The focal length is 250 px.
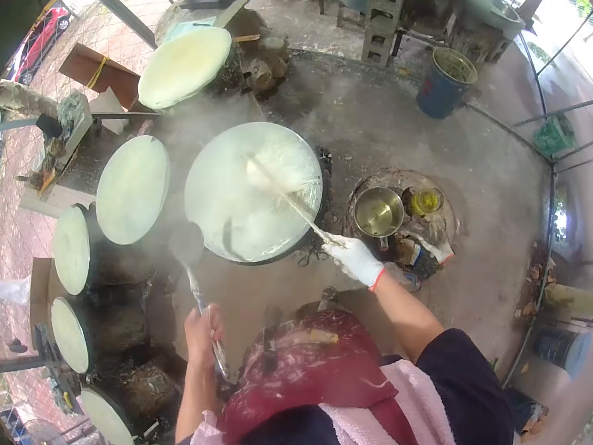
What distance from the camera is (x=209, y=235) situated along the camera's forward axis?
62.8cm

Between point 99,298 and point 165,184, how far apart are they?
744 millimetres

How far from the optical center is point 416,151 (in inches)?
53.94

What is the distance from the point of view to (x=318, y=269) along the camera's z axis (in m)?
1.329

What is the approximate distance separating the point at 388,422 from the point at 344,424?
0.045m

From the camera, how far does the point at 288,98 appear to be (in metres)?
1.484

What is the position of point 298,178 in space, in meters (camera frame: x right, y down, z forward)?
(0.006, -0.111, 0.617)

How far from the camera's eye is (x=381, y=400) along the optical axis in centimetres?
19.7

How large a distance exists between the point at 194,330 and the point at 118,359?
1016 millimetres

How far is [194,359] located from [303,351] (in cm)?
22.8

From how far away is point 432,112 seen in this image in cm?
138.0

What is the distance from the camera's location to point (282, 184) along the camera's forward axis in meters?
0.614

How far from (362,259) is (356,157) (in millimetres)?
1057

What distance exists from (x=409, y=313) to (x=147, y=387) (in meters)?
1.278

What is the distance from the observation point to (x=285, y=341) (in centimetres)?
52.8

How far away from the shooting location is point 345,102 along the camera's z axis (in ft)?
4.781

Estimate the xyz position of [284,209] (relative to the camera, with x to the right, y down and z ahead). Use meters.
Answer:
(-0.031, -0.032, 0.612)

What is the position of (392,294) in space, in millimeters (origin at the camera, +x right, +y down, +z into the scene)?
(183, 136, 427)
